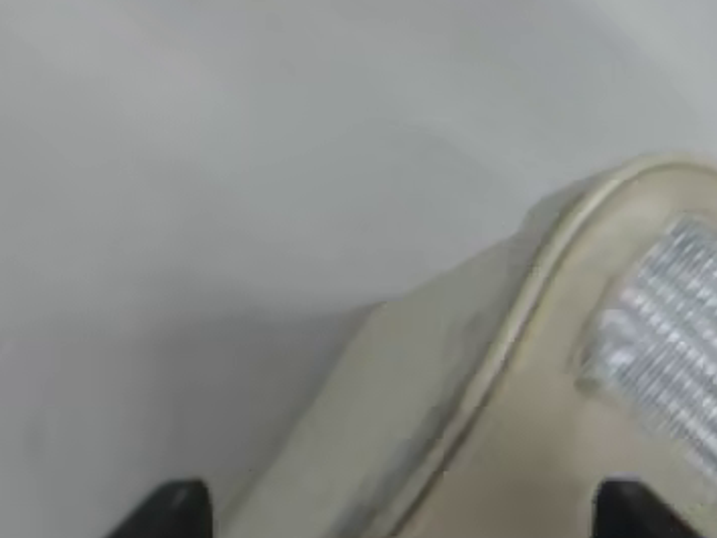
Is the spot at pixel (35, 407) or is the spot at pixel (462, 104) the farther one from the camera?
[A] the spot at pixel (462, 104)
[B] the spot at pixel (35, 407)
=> A
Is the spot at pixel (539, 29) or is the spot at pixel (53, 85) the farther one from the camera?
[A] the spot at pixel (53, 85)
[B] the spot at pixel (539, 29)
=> B
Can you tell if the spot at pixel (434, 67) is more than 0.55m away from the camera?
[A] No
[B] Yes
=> A
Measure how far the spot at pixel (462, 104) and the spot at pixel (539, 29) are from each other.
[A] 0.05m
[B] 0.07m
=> A
